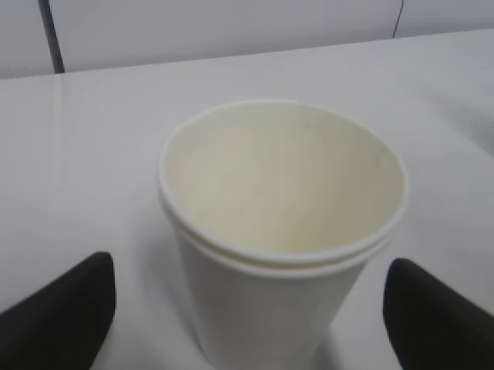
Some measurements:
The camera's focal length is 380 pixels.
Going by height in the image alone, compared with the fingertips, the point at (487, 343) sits lower.
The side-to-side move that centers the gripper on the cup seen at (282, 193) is 0.01 m to the right.
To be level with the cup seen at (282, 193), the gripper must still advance 0.04 m.
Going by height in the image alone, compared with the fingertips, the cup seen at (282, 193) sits higher.
